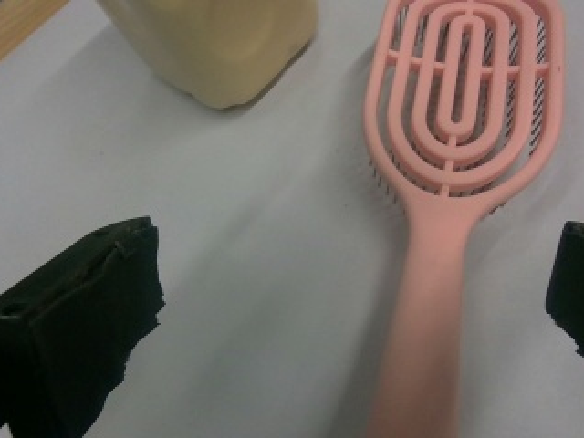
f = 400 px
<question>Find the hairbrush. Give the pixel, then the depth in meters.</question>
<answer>462,117, 0.148 m</answer>
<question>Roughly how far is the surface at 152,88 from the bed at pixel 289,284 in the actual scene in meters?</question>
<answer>Bed not found.</answer>
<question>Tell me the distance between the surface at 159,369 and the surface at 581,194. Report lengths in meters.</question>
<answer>0.192 m.</answer>
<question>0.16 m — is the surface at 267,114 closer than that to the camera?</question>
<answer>No.</answer>
